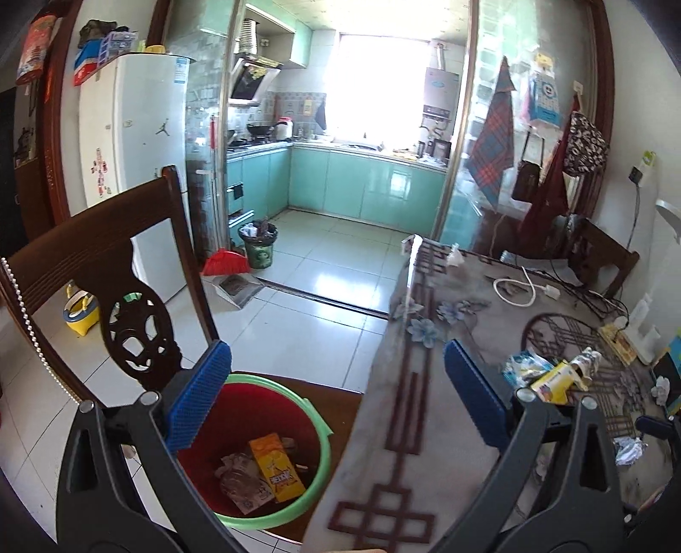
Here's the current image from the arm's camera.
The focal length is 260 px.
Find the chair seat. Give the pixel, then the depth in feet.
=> (341, 409), 1.9 ft
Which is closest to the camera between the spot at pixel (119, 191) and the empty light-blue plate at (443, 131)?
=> not in view
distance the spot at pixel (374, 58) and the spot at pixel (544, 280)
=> about 9.9 ft
